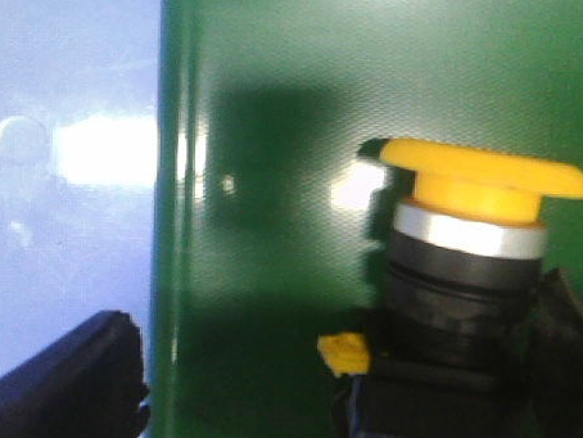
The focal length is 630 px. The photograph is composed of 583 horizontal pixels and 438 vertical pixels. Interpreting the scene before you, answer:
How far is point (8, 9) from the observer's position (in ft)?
0.664

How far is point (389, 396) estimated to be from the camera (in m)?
0.110

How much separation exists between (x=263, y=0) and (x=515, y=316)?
83 millimetres

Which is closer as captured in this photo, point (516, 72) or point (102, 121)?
point (516, 72)

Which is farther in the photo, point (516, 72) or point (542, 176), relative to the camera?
point (516, 72)

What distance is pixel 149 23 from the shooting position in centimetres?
20.2

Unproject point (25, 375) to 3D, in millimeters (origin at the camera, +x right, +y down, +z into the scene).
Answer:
(-35, 20, 86)

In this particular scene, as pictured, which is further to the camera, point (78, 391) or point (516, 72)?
point (516, 72)

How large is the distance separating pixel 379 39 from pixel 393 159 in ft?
0.105

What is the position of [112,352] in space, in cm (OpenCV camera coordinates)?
(-2.7, 2.0, 9.9)

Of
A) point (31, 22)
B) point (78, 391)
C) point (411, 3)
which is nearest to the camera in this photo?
point (78, 391)

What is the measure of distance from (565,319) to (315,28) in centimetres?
7.9

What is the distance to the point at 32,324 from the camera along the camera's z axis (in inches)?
8.31

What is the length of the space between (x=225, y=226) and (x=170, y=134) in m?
0.024

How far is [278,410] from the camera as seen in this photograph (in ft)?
0.478

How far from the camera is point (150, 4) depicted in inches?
7.93

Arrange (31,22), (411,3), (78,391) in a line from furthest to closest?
1. (31,22)
2. (411,3)
3. (78,391)

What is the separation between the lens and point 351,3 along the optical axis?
0.136 meters

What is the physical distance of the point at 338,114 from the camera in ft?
0.455

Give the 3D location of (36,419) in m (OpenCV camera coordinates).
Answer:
(-0.031, 0.024, 0.080)

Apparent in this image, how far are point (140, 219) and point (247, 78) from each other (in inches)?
3.35

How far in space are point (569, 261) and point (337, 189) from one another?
0.056 m

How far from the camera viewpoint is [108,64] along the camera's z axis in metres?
0.203
